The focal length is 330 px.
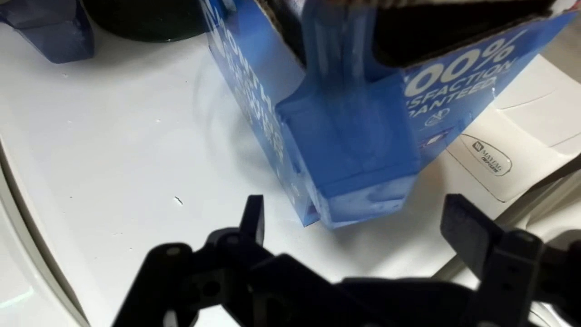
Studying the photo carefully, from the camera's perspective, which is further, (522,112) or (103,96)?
(103,96)

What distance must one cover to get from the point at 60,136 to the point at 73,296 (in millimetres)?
189

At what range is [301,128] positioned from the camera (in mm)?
150

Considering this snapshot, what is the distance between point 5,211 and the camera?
363mm

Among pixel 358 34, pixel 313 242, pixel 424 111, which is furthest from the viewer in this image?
pixel 313 242

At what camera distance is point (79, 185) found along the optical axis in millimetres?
378

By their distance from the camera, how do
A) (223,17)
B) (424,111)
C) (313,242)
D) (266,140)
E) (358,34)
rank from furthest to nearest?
(313,242), (266,140), (223,17), (424,111), (358,34)

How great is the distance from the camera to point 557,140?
13.36 inches

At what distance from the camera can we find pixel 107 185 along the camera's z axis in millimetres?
379

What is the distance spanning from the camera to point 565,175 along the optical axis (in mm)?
426

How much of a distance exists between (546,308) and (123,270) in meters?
0.437

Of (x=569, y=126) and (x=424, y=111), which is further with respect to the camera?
(x=569, y=126)

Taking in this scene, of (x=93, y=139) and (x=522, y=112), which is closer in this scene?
(x=522, y=112)

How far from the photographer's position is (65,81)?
433 mm

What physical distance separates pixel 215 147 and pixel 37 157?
20.5cm

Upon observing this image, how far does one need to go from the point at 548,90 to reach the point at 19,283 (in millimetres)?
599

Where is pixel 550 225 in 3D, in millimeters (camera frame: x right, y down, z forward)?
(274, 63, 355)

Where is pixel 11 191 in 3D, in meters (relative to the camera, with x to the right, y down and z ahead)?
(-0.315, 0.028, 0.374)

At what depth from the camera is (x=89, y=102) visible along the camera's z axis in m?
0.422

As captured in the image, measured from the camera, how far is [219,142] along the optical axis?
40.7cm

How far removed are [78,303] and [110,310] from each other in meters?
0.034

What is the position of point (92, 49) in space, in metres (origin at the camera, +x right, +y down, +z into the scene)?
(-0.267, -0.155, 0.445)

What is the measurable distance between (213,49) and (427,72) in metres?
0.322
